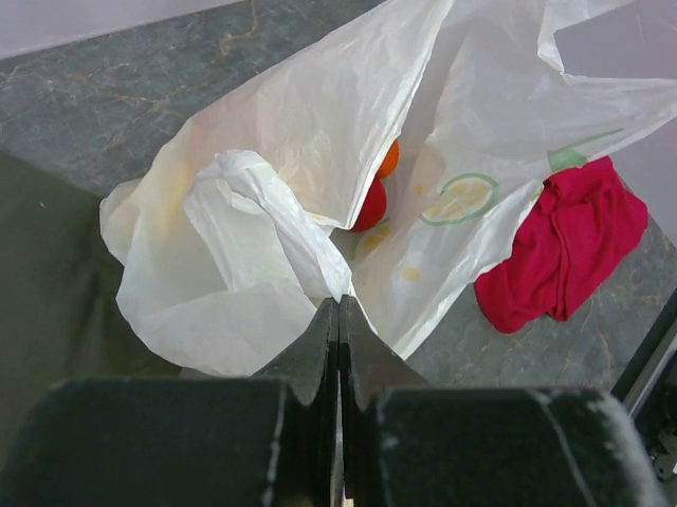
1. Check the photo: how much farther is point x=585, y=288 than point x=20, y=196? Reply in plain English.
It's 9.7 inches deeper.
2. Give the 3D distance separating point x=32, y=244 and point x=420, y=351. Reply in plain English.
15.0 inches
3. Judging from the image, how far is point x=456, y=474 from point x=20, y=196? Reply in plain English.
The distance is about 16.2 inches.
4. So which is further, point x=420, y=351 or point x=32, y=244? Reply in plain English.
Point x=420, y=351 is the farther one.
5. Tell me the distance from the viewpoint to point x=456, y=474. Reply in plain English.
It's roughly 1.2 inches from the lens.
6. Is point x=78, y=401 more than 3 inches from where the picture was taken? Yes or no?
no
